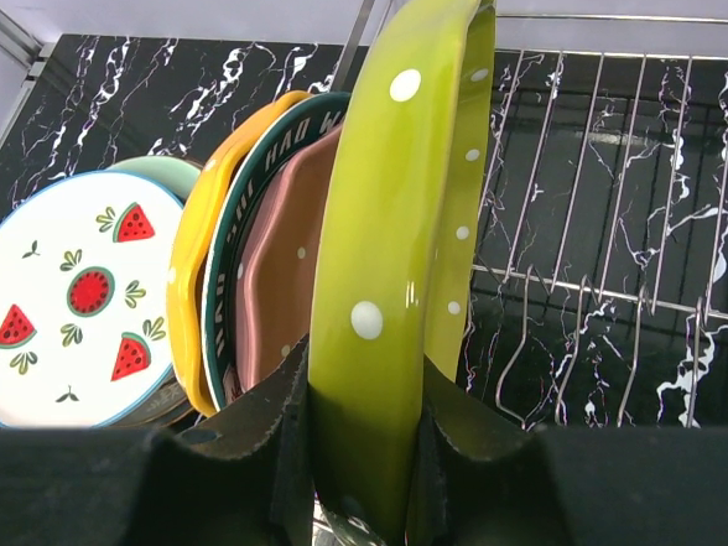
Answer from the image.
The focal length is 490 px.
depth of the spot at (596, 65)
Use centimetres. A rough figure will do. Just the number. 40
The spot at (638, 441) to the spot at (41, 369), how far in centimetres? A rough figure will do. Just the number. 42
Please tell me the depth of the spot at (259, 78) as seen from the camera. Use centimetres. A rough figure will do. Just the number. 49
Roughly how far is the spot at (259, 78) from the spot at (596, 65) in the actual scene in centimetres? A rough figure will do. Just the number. 31
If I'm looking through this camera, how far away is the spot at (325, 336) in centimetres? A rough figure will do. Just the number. 9
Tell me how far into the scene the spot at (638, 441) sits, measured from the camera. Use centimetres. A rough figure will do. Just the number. 3
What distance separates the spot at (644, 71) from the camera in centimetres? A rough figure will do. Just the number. 38
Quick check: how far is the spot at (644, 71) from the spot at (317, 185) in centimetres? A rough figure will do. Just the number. 32
